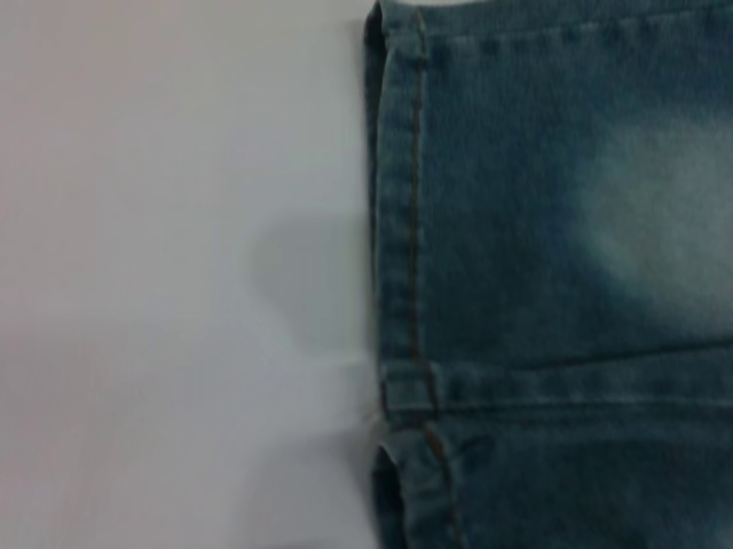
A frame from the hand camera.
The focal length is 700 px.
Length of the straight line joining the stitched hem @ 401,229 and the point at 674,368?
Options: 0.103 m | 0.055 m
0.103 m
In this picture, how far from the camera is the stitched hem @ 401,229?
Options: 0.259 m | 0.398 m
0.259 m
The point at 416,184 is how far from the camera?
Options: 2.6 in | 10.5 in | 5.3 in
10.5 in
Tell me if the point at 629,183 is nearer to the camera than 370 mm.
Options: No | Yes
Yes
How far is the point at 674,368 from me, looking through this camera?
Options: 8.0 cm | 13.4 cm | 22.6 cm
22.6 cm
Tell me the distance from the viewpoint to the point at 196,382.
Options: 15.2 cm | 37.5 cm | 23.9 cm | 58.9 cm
23.9 cm
